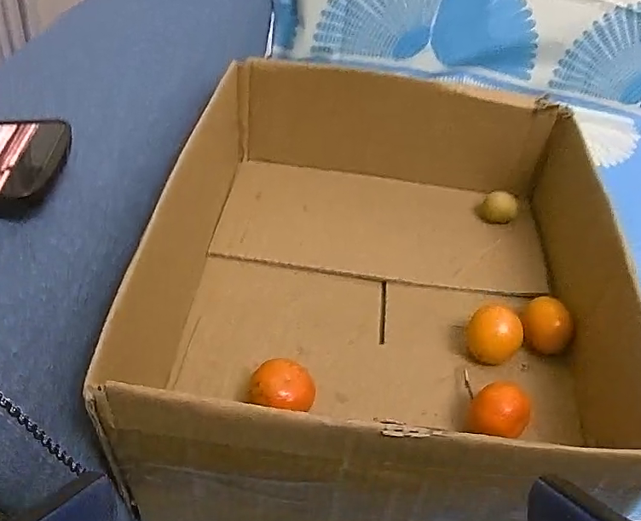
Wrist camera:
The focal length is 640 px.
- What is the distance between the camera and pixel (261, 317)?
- roughly 43.8 cm
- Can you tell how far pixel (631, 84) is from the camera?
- roughly 72.1 cm
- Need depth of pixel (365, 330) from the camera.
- roughly 43.8 cm
